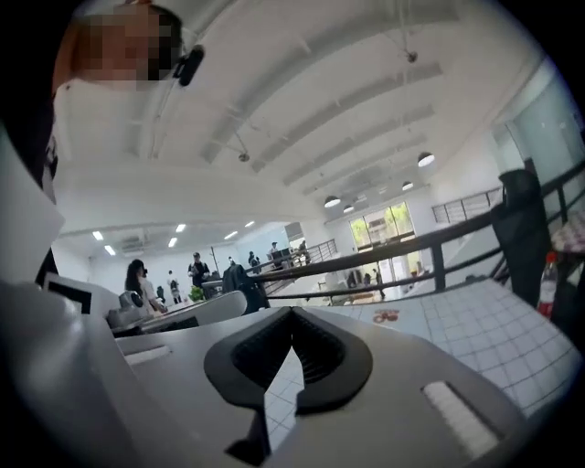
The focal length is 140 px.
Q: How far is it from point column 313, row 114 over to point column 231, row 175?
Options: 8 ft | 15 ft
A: 8 ft
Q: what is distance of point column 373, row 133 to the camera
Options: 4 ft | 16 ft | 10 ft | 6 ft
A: 10 ft
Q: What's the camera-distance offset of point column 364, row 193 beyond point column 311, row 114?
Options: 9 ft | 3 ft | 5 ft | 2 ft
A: 9 ft
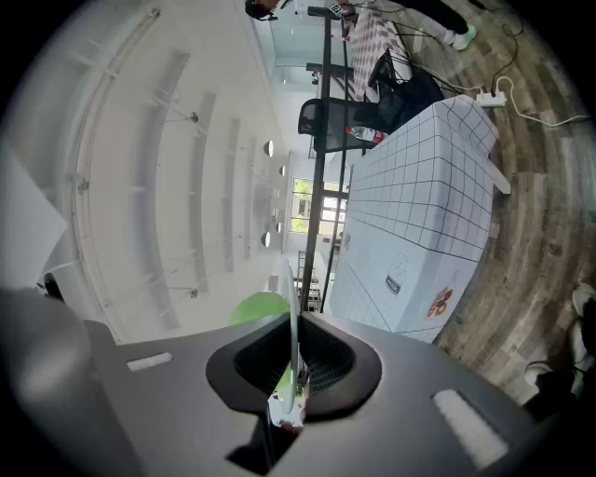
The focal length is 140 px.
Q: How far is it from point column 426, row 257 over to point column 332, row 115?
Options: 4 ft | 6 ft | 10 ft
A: 4 ft
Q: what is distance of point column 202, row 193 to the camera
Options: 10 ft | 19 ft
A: 10 ft
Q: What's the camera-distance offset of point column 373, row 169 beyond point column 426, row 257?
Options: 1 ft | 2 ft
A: 1 ft
